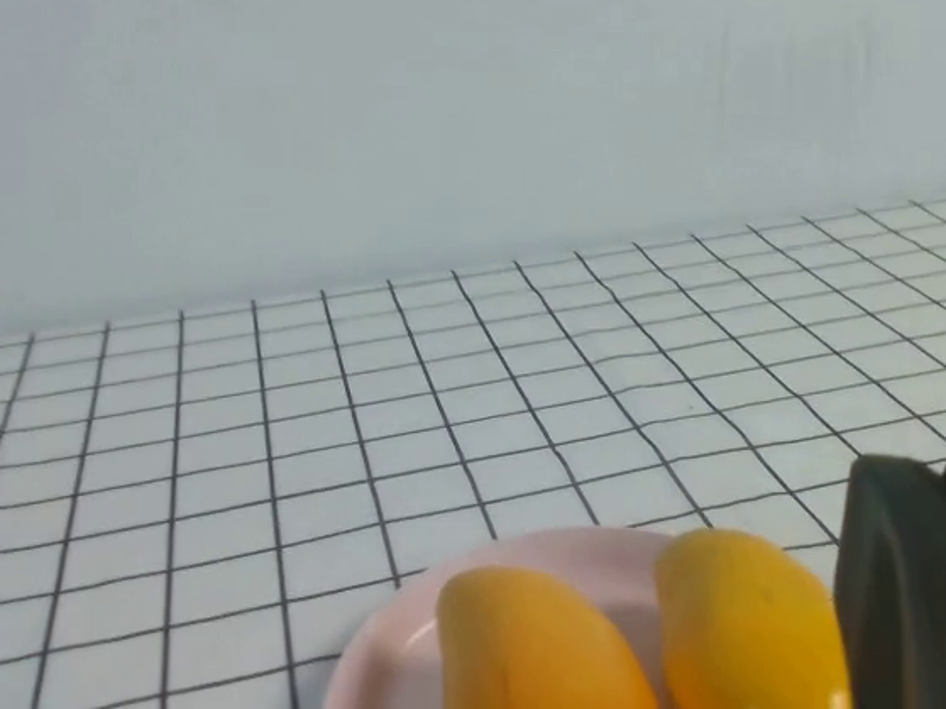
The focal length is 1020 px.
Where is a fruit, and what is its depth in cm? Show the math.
Pixel: (525, 645)
Endpoints: (439, 637), (623, 637)
Size in pixels = 623 - 439 = 184 px
True size ≈ 6.3 cm
Depth = focal length · true size / size in pixels = 1020 · 6.3 / 184 = 34.9 cm
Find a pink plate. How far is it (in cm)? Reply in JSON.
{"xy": [390, 667], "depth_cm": 39.6}
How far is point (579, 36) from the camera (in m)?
0.714
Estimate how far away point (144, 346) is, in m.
0.682
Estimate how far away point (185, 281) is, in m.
0.721
